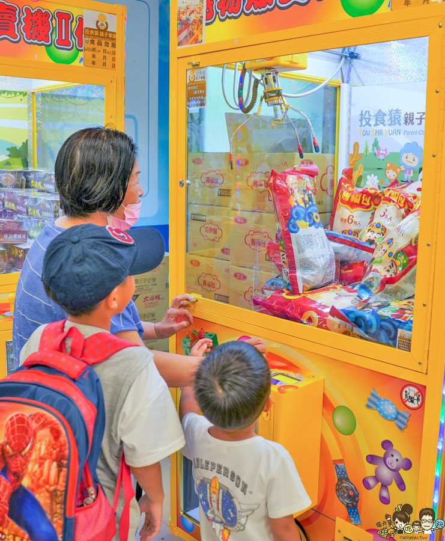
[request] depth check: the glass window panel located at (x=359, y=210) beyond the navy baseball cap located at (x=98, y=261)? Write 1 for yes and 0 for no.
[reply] 1
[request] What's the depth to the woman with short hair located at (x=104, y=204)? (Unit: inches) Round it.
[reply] 75 inches
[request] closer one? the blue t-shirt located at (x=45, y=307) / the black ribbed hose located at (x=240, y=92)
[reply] the blue t-shirt
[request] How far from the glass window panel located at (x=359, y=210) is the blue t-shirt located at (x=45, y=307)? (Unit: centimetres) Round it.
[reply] 100 centimetres
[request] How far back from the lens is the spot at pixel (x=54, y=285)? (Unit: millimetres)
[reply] 1673 millimetres
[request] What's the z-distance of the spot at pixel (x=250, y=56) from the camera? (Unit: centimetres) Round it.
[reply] 221 centimetres
